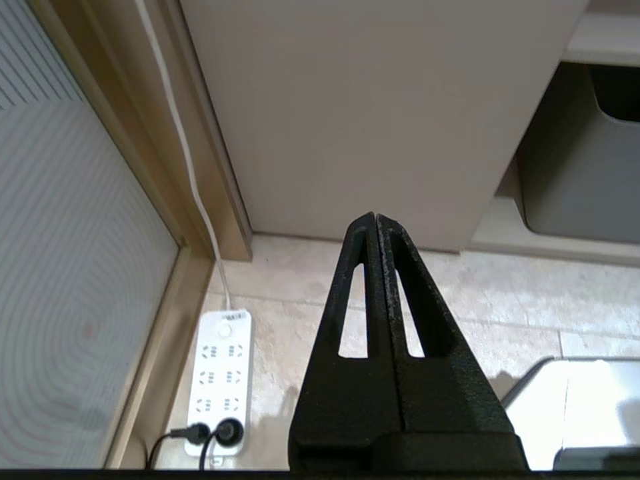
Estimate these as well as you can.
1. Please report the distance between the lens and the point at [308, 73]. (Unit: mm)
504 millimeters
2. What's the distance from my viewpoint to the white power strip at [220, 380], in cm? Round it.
67 centimeters
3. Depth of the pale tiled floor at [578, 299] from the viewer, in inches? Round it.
30 inches
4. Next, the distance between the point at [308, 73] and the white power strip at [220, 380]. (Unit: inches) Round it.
18 inches
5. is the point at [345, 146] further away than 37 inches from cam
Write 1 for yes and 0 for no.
0
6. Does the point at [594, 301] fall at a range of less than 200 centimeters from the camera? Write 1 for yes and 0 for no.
1
